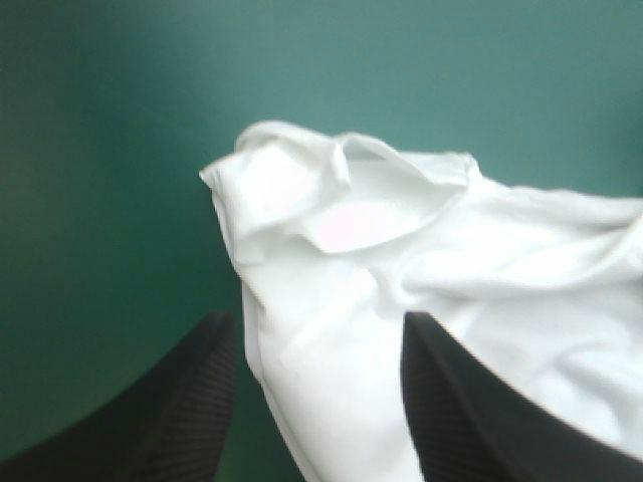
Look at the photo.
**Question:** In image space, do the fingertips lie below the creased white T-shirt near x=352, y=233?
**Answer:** yes

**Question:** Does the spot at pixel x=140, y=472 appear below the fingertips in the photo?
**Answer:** yes

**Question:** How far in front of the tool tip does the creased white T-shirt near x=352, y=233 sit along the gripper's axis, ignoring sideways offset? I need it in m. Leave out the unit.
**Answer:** 0.110

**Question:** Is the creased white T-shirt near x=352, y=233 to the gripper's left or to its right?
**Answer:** right

